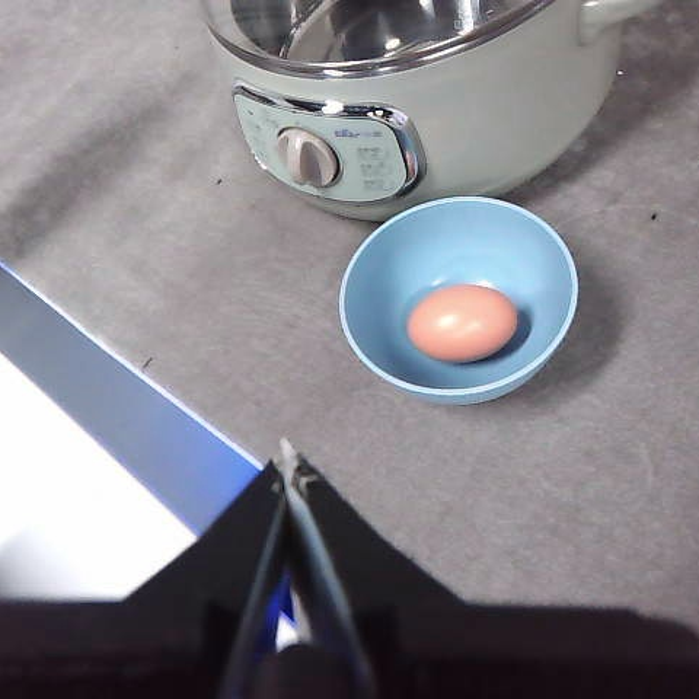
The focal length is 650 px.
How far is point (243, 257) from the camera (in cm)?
46.6
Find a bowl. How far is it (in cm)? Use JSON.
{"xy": [380, 277], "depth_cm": 38.4}
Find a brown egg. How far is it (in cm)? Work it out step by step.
Position in the image: (463, 324)
Edge pixels: (407, 323), (517, 323)
Size in pixels = 517 - 407 = 110 px
Actual size ≈ 6.0 cm
Depth = focal length * actual size / size in pixels = 650 * 6.0 / 110 = 35.5 cm
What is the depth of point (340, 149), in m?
0.35
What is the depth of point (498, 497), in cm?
34.2
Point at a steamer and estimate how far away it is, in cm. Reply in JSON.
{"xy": [497, 124], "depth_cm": 34.6}
